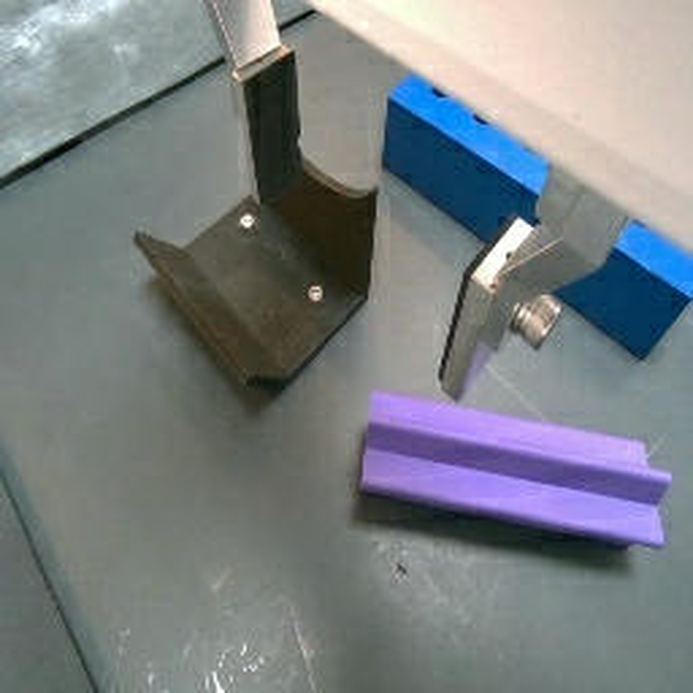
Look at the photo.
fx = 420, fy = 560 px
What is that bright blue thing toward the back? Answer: It is a long rectangular block with dark openings along its top.
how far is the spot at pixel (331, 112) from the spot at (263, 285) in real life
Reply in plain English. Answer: roughly 0.178 m
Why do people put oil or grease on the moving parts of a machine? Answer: It reduces friction and wear so the parts move smoothly and last longer.
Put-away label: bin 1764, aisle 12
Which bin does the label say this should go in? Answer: The label says it should go in bin 1764.
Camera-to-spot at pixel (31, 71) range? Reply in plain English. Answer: The depth is 0.354 m.
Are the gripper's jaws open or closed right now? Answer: They are open.
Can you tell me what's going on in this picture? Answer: A gripper with a black cradle-shaped jaw and a metal finger hangs over a grey surface, with a purple grooved piece and a blue block nearby.
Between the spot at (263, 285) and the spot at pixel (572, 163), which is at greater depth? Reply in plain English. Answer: The spot at (263, 285) sits farther back.
